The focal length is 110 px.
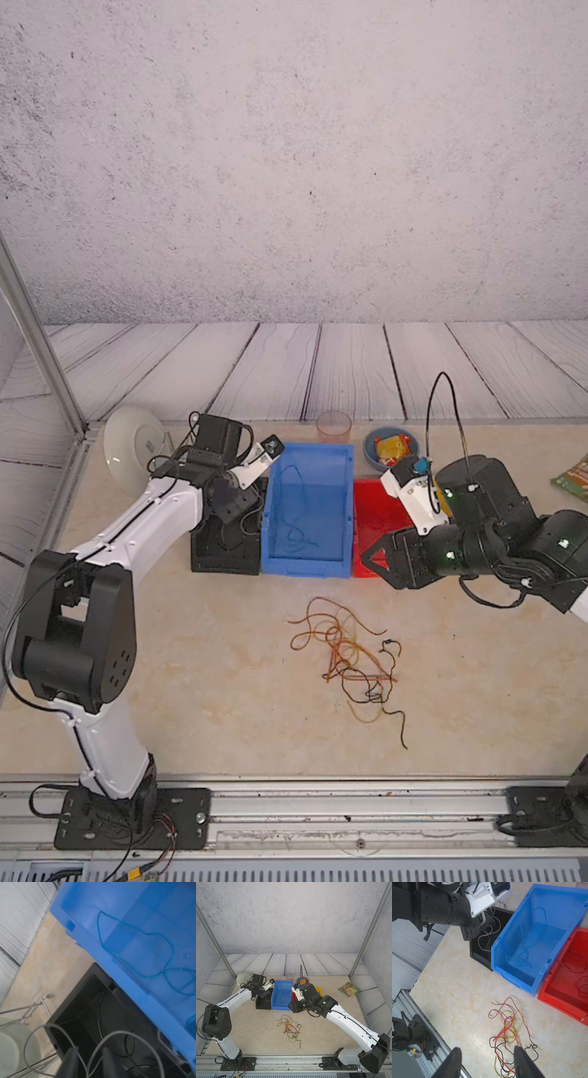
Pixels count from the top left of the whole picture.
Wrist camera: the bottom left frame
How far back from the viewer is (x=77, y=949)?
0.230 meters

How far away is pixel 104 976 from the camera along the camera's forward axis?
123 millimetres

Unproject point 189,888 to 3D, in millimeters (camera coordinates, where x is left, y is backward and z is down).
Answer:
(-115, -164, -110)

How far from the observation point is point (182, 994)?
0.524ft

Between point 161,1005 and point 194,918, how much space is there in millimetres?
149

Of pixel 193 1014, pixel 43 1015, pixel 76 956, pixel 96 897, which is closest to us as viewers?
pixel 96 897

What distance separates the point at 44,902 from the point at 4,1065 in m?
0.302

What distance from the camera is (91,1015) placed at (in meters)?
0.206

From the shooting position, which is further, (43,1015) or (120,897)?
(43,1015)

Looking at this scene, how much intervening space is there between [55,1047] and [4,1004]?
0.278 metres

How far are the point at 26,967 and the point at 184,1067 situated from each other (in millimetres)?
333

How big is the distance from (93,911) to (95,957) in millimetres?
77

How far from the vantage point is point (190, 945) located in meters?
0.164

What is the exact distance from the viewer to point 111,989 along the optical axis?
0.393 feet

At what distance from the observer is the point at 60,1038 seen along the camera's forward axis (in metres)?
0.154

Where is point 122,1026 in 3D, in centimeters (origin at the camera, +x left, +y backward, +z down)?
(-3.8, -18.6, 7.0)

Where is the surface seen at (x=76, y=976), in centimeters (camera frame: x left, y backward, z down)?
(4.5, -22.8, -0.6)

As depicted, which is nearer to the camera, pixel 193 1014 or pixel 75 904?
pixel 75 904

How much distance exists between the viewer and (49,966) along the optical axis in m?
0.255

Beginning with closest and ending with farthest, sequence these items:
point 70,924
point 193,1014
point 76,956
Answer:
point 70,924, point 193,1014, point 76,956

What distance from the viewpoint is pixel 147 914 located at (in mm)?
184

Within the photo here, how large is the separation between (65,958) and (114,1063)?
0.209m

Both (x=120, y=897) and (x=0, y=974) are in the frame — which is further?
(x=0, y=974)
